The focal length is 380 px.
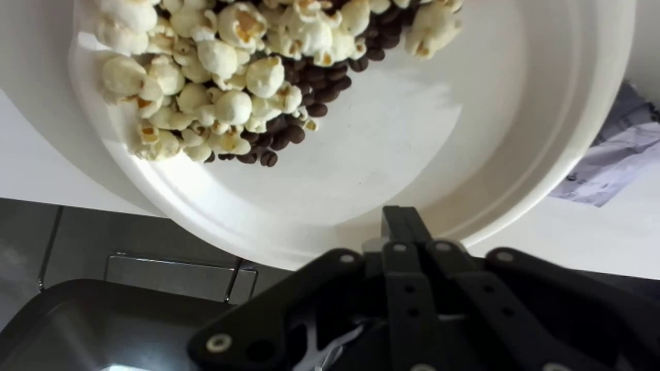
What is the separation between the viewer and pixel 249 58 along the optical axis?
0.147m

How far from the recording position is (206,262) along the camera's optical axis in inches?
60.24

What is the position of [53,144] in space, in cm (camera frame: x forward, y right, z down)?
(19.5, -14.4, -2.2)

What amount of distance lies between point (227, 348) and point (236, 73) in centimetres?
10.3

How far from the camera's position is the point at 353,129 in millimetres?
188

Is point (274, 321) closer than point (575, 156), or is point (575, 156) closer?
point (274, 321)

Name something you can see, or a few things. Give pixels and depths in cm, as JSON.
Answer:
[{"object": "small wrapper", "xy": [614, 149], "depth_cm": 17.6}]

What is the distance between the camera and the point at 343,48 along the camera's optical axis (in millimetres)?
141

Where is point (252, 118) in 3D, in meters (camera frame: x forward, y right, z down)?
(0.163, -0.034, -0.030)

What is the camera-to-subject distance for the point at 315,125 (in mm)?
182

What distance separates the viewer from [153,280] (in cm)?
158.2

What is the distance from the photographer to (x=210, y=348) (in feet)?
0.275

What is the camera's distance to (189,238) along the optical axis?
4.783 ft

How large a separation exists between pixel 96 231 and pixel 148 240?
0.622ft

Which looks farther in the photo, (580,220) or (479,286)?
(580,220)

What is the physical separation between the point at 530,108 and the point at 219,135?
141mm

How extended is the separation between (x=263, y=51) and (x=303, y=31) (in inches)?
1.17

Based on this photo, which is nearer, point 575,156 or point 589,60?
point 589,60
